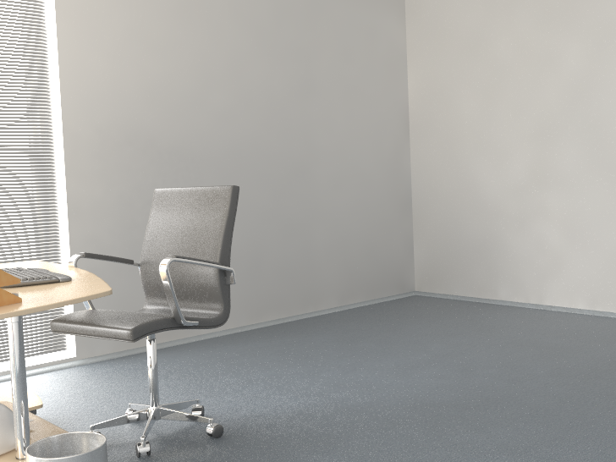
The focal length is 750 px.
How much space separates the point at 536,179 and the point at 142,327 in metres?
3.68

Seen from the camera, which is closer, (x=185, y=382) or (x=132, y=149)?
(x=185, y=382)

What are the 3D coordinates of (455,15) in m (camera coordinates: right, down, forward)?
(1.20, -1.75, 6.03)

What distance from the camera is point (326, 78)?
5.84 m

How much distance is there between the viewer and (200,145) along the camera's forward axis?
5.11 metres

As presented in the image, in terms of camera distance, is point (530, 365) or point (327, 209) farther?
point (327, 209)

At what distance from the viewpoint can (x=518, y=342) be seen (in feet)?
15.1

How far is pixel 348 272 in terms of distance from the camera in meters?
6.05

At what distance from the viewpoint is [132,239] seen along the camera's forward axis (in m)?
4.79

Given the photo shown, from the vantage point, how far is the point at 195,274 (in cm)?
327

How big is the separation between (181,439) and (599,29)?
3939 mm

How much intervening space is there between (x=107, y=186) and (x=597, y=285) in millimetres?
3424

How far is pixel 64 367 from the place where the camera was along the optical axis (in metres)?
4.50

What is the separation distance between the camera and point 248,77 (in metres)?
5.35

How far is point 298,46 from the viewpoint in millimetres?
5646

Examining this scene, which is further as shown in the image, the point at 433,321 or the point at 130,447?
the point at 433,321

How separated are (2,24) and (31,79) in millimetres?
330

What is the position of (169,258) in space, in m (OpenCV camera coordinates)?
(-0.53, 0.11, 2.91)

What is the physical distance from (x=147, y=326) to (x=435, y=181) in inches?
155

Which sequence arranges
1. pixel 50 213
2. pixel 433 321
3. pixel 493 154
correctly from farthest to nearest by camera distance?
1. pixel 493 154
2. pixel 433 321
3. pixel 50 213

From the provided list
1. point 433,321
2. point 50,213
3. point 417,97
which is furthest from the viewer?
point 417,97

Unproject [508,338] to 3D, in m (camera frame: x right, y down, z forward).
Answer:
(1.27, 0.68, 4.72)

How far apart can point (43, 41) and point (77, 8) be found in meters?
0.28
